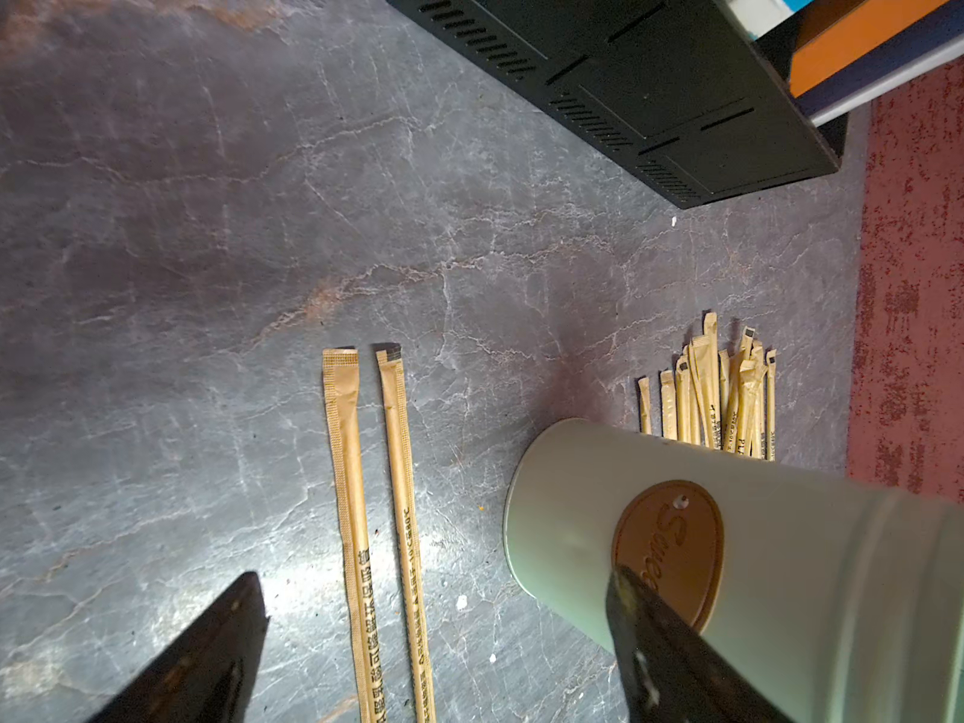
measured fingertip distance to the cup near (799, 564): 0.12 metres
